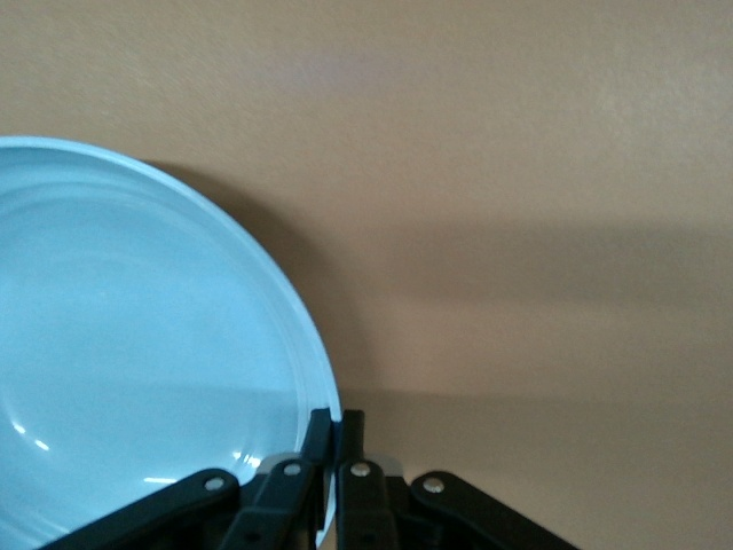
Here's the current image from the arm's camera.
If I'm looking through this camera, how far away is point (x=608, y=48), in centimetres? Number only.

14.4

Depth of the blue plate located at (x=138, y=344) from the viewer, in centimetres? Number only.

17.0

Along the viewing direction, how far away is point (x=432, y=486), in centimetres? Number only.

10.8

need distance the blue plate located at (x=138, y=344) to point (x=432, y=486)
In centimetres, please. Number only.

12.4

How far away does point (x=326, y=141) sit from the point where this was shot, in centimetres? Number only.

15.4

Find the depth of point (x=235, y=244). In centimetres, please. Number only.

15.1

What's the camera depth reading for point (x=530, y=91), in centimetres? Number only.

14.8

Measure how far point (x=530, y=91) and point (x=18, y=295) are from each other. In centimetres, please. Number only.

20.2

